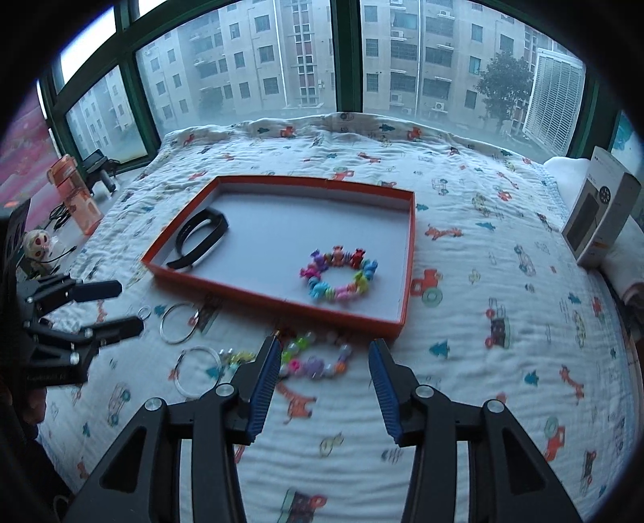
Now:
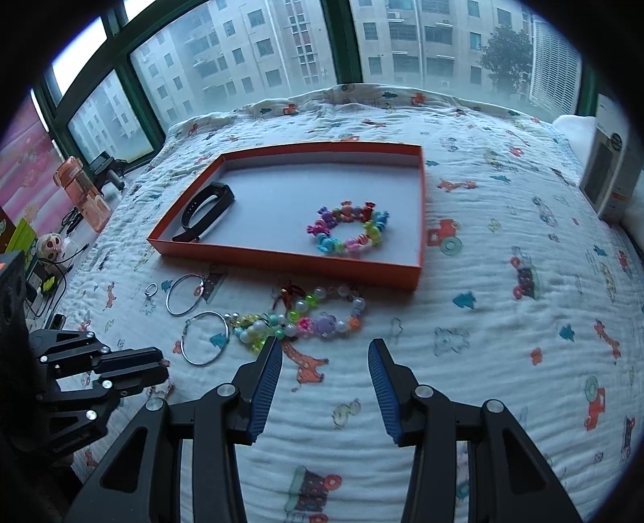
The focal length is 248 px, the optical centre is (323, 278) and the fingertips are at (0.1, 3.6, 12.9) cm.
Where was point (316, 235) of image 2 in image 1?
[308, 280]
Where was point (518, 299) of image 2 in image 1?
[488, 349]
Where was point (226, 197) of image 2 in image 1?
[220, 226]
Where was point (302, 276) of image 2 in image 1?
[294, 319]
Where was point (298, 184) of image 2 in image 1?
[292, 220]
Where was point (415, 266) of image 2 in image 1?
[396, 320]
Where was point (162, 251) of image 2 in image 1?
[155, 273]
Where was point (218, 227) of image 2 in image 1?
[212, 255]
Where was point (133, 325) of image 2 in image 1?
[126, 347]
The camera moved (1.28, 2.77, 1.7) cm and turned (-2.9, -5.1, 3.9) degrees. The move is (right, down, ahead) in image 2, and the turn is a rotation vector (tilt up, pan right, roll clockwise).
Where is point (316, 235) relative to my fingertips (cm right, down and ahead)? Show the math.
In image 1: (308, 280)
Lens distortion: small
With the camera's turn undone = (308, 280) rotated by (2.9, 5.1, -3.9) degrees = (330, 268)
Shift in y = 268 − 235 = 33 px
Pixels from centre = 268 − 278 = -10 px
Depth = (focal length × move down − pixels from centre × move ahead) / shift = (248 × 2.77 − (-10) × 1.7) / 33 = (686.96 − (-17)) / 33 = 703.96 / 33 = 21.3 cm
Right of the camera = (x − centre x) × depth / focal length = (316 − 323) × 21.3 / 248 = -0.6 cm
Down from the camera = (y − centre y) × depth / focal length = (235 − 278) × 21.3 / 248 = -3.7 cm
From the fingertips = (right, down, depth) − fingertips = (-0.6, -3.7, 21.3) − (0.1, 3.6, 12.9) = (-0.7, -7.3, 8.4) cm
Between the fingers? no
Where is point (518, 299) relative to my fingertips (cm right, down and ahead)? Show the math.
In image 1: (488, 349)
Lens distortion: too large to triangulate
Estimated depth ≈ 15.3 cm
Right of the camera ≈ 15.6 cm
Down from the camera ≈ 1.7 cm
From the fingertips = (right, down, depth) − fingertips = (15.6, 1.7, 15.3) − (0.1, 3.6, 12.9) = (15.5, -1.9, 2.4) cm
Between the fingers? no
